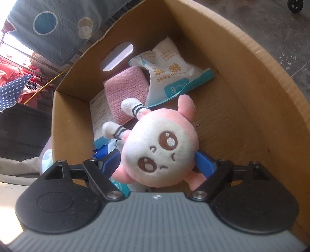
### Under 10 cm from the camera, the spot at pixel (x=88, y=110)? Yes or no?
no

### How far is the pink roll located at (x=126, y=91) from me, looking through this camera? (Unit: cm)
24.8 cm

### Estimate the distance from the camera to the leaflet located at (x=100, y=112). (Unit: cm)
28.6 cm

### I'd like to know the distance between the spot at pixel (x=99, y=61) and the leaflet located at (x=100, y=112). (Unit: cm)
10.5 cm

### Find the distance between the cotton swab pack located at (x=170, y=77) and the camera. (Unit: cm)
19.7 cm

### What distance separates the spot at pixel (x=95, y=196) from the camera? (Unit: cm)
5.4 cm

### Where along the depth axis is the spot at pixel (x=162, y=32), counting from the camera? (Unit: cm)
23.1 cm

### I want to know how far the spot at pixel (x=99, y=61) is from the camera. (Unit: cm)
24.3 cm

